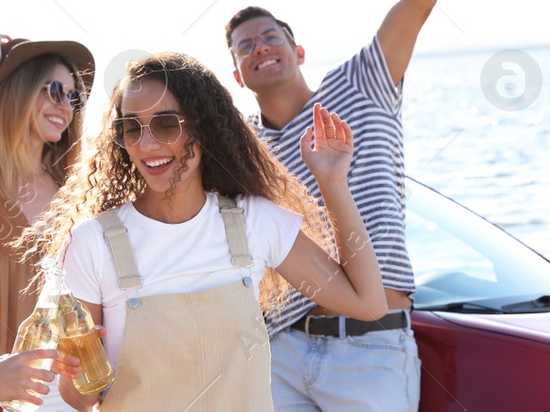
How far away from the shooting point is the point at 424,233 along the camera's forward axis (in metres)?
4.92

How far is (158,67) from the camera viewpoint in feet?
9.99

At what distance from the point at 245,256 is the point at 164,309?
0.21 m

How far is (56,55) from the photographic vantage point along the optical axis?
419 centimetres

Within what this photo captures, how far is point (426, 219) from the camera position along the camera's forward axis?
500 centimetres

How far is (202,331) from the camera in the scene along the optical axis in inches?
114

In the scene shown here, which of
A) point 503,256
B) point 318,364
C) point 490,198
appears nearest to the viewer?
point 318,364

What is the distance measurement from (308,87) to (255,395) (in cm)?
151

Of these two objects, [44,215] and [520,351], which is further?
[520,351]

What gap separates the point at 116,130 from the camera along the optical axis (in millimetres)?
3051

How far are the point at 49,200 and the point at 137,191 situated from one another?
1.04 m

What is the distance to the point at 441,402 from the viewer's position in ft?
13.3

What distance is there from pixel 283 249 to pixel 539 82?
1.97 meters

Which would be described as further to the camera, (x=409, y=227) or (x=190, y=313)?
(x=409, y=227)

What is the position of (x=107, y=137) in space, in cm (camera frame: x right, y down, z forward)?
(-36, -15, 311)

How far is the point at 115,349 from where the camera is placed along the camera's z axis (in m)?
2.93

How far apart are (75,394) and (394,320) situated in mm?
1328

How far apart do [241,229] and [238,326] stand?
0.21m

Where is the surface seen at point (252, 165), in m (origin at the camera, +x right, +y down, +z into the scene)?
(-0.05, -0.09, 3.11)

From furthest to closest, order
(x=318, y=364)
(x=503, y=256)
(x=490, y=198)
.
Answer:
(x=490, y=198), (x=503, y=256), (x=318, y=364)

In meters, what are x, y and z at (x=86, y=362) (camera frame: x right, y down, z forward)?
(-0.38, 0.31, 2.82)

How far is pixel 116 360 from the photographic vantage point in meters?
2.91

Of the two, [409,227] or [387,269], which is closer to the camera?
[387,269]
